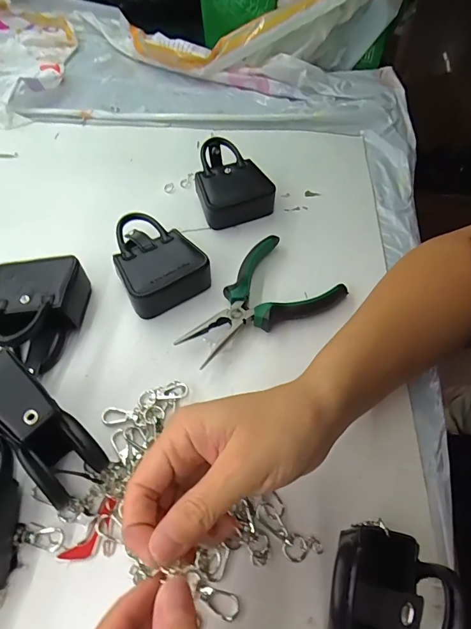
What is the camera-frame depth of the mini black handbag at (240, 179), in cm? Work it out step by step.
Edges: (219, 136), (219, 229)
True size across the line of sight: about 10.2 cm
Apparent size = 229 - 136 = 93 px
Focal length: about 400 px
Distance = focal length * true size / apparent size = 400 * 10.2 / 93 = 43.9 cm
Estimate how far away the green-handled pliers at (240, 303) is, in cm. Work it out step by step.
Edges: (278, 237), (174, 345)
True size across the line of sight: about 13.4 cm
Apparent size = sqrt((278 - 174)^2 + (345 - 237)^2) = 150 px
Distance = focal length * true size / apparent size = 400 * 13.4 / 150 = 35.7 cm
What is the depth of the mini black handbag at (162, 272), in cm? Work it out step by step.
Edges: (129, 213), (175, 306)
True size across the line of sight: about 9.9 cm
Apparent size = sqrt((175 - 129)^2 + (306 - 213)^2) = 104 px
Distance = focal length * true size / apparent size = 400 * 9.9 / 104 = 38.1 cm
